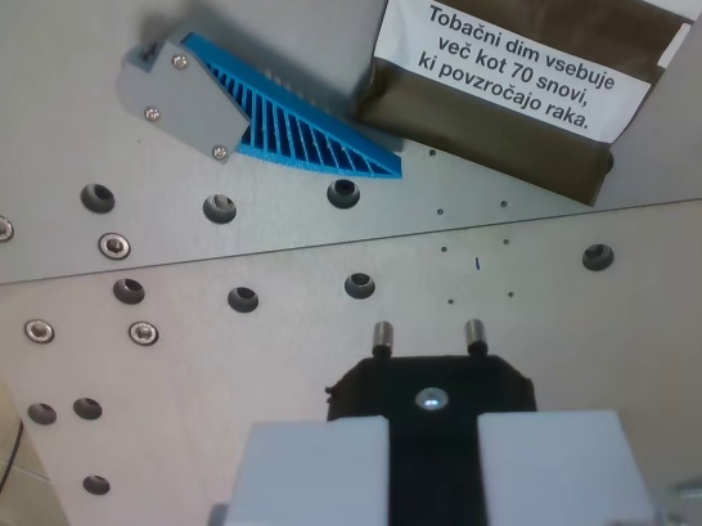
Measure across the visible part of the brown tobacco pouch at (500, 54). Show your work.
Real size ~ 14.2 cm
Edges: (383, 14), (642, 104)
Size in pixels = sqrt((642 - 383)**2 + (104 - 14)**2) = 274 px
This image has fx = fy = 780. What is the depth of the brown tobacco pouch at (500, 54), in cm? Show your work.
Distance from the camera = focal length * real size / size in pixels = 780 * 14.2 / 274 = 40.4 cm
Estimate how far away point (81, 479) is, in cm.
53.2
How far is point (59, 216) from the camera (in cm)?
44.0
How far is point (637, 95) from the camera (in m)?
0.407
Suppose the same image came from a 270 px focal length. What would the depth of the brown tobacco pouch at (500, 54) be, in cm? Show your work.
Distance from the camera = focal length * real size / size in pixels = 270 * 14.2 / 274 = 14.0 cm
